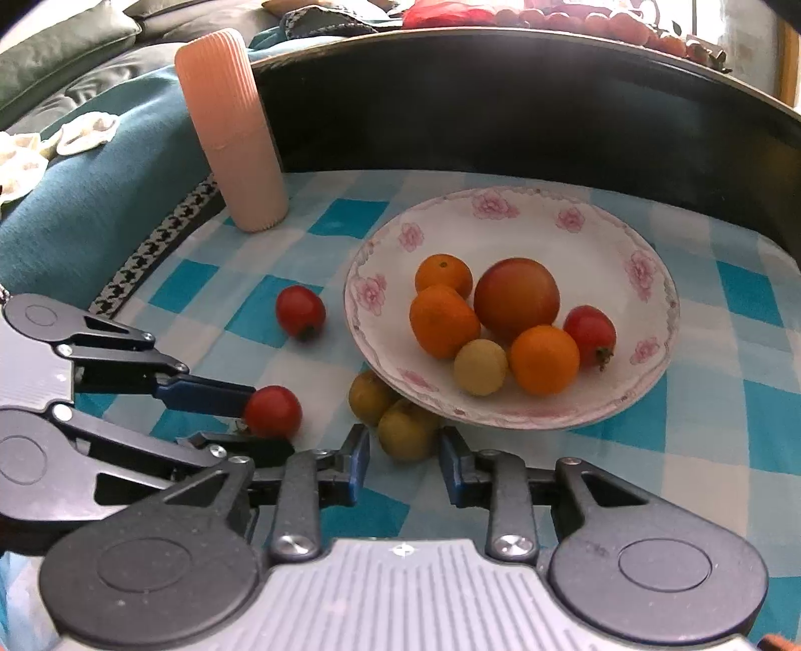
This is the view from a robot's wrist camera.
**Question:** What's the distance between the flowered plate at [599, 261] and the tomato at [588, 324]?
**Answer:** Just about 7.7 cm.

**Question:** Does a 1 cm opening suffice to grasp the yellow fruit at [479, 364] across its width? Reply YES or NO.
**Answer:** NO

**Question:** How far back from the lens is the yellow fruit at [479, 364]?
**Answer:** About 16.0 cm.

**Question:** how far away is the tomato at [588, 324] from the camera in this shot
**Answer:** That's 16.0 cm.

